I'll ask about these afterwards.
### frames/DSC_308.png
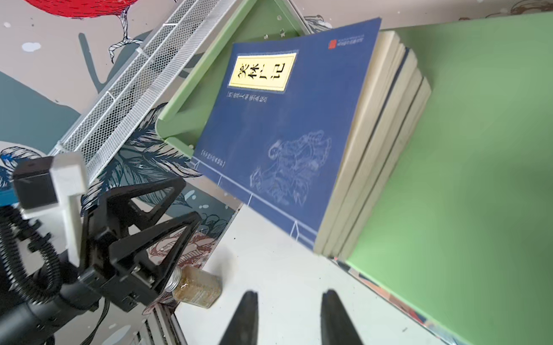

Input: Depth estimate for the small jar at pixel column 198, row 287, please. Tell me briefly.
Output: Around 59.7 cm.
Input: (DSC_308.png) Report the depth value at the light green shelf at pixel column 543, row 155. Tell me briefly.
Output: 14.1 cm.
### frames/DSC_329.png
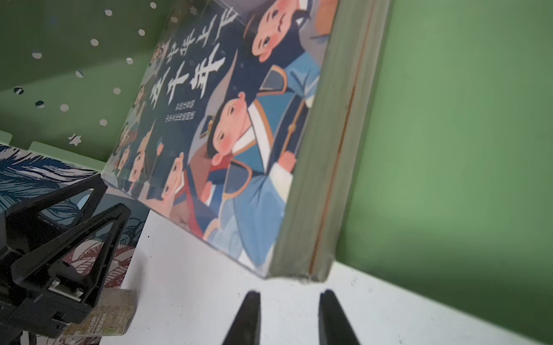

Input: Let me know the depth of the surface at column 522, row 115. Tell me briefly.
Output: About 6.4 cm from the camera.
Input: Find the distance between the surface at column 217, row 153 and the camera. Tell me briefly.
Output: Depth: 11.4 cm.
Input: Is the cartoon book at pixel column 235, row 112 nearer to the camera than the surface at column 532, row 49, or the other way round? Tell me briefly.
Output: Looks like the surface at column 532, row 49.
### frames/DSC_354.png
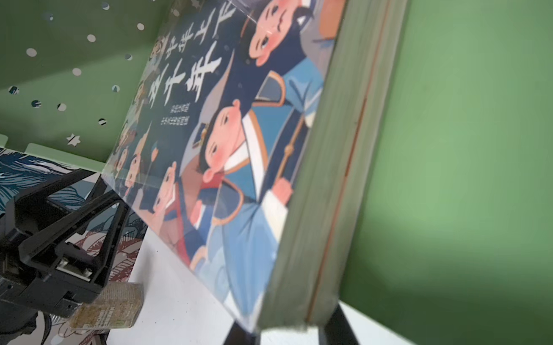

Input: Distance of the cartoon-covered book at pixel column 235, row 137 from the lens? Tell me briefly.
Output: It's about 9.6 cm away.
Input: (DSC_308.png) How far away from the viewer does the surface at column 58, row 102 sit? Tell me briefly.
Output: It's about 52.3 cm away.
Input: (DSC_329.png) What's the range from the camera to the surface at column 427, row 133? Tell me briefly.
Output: About 7.9 cm.
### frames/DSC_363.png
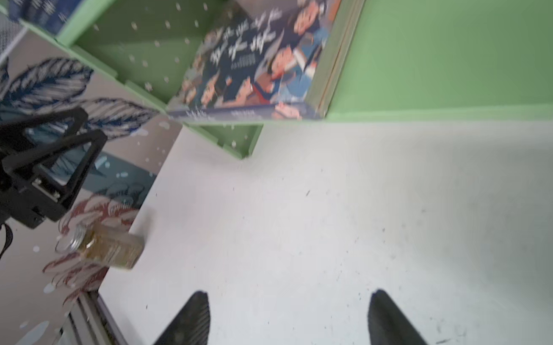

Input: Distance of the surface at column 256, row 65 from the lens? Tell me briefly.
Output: Roughly 25.6 cm from the viewpoint.
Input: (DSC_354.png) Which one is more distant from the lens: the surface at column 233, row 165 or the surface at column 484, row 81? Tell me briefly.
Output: The farther one is the surface at column 233, row 165.
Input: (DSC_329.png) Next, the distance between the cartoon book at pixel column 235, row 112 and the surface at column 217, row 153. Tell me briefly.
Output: Somewhere around 1.7 cm.
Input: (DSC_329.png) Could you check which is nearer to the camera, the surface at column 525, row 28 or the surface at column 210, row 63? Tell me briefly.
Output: The nearer one is the surface at column 525, row 28.
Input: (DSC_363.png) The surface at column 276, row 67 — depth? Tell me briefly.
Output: 23.3 cm from the camera.
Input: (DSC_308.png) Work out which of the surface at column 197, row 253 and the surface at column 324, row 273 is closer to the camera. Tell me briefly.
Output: The surface at column 324, row 273 is nearer the lens.
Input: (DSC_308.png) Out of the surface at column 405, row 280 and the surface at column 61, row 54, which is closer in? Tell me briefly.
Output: The nearer one is the surface at column 405, row 280.
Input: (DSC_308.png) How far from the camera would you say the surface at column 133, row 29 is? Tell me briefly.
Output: Approximately 54.6 cm.
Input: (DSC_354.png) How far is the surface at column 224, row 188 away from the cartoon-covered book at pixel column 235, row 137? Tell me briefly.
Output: Somewhere around 1.7 cm.
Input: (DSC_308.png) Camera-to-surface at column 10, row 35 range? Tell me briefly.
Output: 46.0 cm from the camera.
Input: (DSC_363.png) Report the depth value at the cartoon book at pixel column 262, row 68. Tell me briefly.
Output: It's 24.7 cm away.
